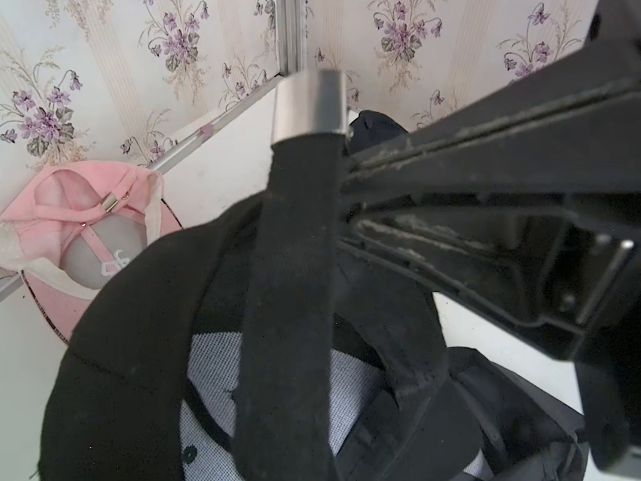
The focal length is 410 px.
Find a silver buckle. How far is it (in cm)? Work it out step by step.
Location: (308, 103)
Edge pixels: (275, 108), (346, 104)
Apparent span = √((346 − 275)² + (108 − 104)²) = 71 px
True span ≈ 1.7 cm
Distance = focal length × true span ÷ apparent span = 410 × 1.7 ÷ 71 = 9.8 cm
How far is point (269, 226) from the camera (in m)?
0.083
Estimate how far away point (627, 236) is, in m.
0.074
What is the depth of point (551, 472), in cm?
33.6
